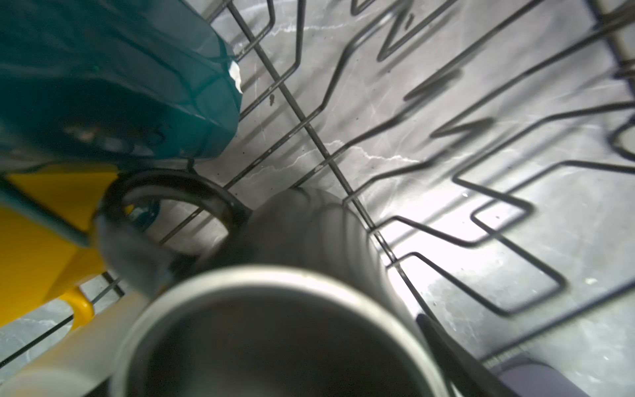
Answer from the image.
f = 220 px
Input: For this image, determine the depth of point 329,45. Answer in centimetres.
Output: I'd estimate 14.3 centimetres.
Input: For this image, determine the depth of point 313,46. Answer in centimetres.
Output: I'd estimate 14.4 centimetres.
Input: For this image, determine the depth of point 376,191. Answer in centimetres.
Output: I'd estimate 15.7 centimetres.
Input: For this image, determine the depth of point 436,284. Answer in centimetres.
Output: I'd estimate 16.7 centimetres.
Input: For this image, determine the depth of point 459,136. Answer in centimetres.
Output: I'd estimate 14.5 centimetres.
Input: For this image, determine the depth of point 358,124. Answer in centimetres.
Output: I'd estimate 15.0 centimetres.
